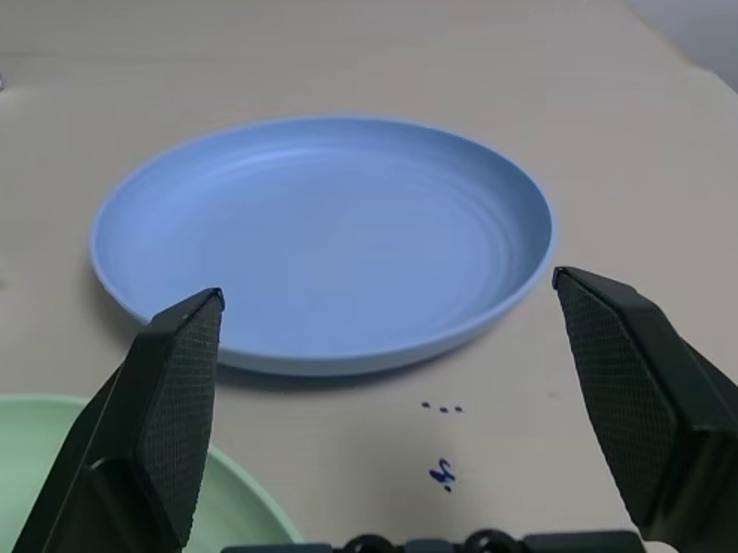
**Question:** Camera-to-pale blue round plate at (322, 240) range?
**Answer:** roughly 26.4 centimeters

**Question:** Camera-to-spot at pixel (307, 182) range?
**Answer:** roughly 30.2 centimeters

**Question:** Camera-to-spot at pixel (51, 365) range?
**Answer:** roughly 20.2 centimeters

**Question:** Camera-to-spot at pixel (603, 318) range?
**Answer:** roughly 10.2 centimeters

